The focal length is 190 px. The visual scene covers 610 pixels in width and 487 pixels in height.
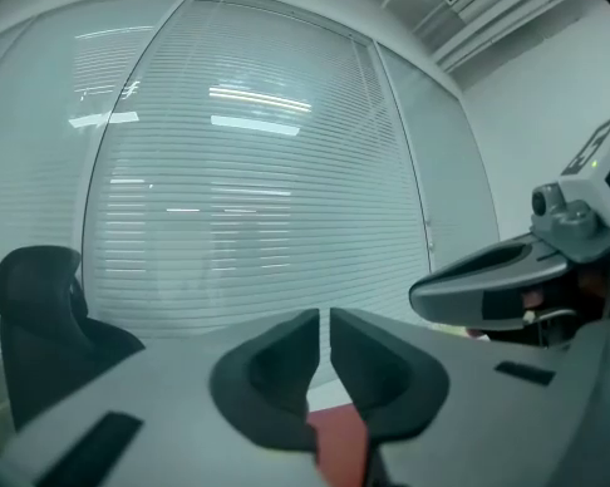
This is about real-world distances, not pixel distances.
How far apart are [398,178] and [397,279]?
0.365 meters

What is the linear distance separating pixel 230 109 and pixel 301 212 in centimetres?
35.7

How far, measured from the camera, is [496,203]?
1.043 meters

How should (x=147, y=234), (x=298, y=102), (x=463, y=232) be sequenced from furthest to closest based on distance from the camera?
(x=463, y=232), (x=298, y=102), (x=147, y=234)

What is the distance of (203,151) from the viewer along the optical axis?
1.360 feet

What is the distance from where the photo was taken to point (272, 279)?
1.509 ft

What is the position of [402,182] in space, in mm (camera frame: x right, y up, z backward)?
(364, 224, -630)

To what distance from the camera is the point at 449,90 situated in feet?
3.321

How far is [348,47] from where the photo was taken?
627mm

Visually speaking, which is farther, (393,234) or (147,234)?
(393,234)

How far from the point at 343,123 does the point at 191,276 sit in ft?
2.105

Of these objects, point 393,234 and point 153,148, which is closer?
point 153,148

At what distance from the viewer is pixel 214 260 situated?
0.418m

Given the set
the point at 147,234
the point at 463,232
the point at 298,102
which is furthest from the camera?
the point at 463,232

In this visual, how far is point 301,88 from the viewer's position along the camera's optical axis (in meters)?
0.517

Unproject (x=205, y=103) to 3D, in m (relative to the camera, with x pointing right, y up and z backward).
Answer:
(-0.287, 0.377, -0.413)

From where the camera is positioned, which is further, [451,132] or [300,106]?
[451,132]

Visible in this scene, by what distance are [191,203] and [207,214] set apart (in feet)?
0.150

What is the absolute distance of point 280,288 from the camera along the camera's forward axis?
1.524ft

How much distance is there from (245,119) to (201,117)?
120mm

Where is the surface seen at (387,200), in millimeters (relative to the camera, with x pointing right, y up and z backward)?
(279, 144, -595)

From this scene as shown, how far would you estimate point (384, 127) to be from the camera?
2.064 ft

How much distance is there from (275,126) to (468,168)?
122.5 centimetres
